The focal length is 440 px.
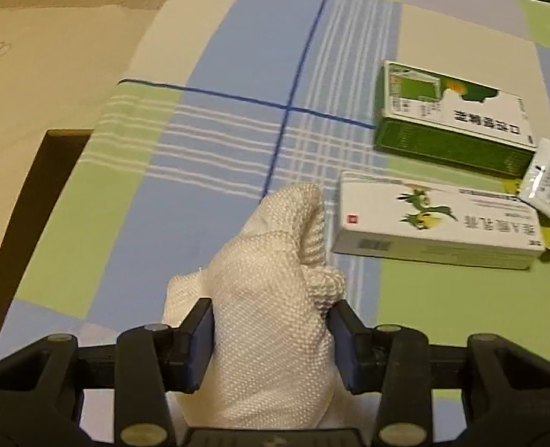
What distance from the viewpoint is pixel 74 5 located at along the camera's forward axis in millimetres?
799

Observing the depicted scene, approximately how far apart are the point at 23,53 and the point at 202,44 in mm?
619

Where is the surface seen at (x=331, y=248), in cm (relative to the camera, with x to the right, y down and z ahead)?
(3.1, 1.4, 24.4)

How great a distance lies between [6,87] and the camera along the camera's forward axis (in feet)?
2.204

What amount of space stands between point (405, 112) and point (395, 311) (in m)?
0.122

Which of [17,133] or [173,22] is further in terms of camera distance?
[17,133]

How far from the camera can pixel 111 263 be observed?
233mm

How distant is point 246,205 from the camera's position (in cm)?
25.8

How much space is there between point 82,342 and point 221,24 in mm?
269

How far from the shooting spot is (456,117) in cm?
26.3

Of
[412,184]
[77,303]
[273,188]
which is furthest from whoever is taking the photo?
[273,188]

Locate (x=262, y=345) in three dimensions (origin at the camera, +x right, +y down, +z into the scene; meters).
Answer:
(-0.004, 0.036, 0.126)

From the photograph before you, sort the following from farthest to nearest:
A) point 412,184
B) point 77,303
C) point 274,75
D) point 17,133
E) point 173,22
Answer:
point 17,133 > point 173,22 > point 274,75 > point 412,184 > point 77,303

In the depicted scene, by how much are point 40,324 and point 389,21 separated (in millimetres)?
362

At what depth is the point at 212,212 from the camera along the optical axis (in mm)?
254

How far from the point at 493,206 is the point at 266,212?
0.514 feet

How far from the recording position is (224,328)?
131 mm

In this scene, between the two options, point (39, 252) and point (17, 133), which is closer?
point (39, 252)

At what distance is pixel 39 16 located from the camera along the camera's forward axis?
78.1 cm

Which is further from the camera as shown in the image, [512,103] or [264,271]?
[512,103]

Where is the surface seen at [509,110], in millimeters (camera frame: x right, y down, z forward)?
(164, -77, 271)

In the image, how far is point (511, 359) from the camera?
84mm

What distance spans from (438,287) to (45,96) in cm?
68.9
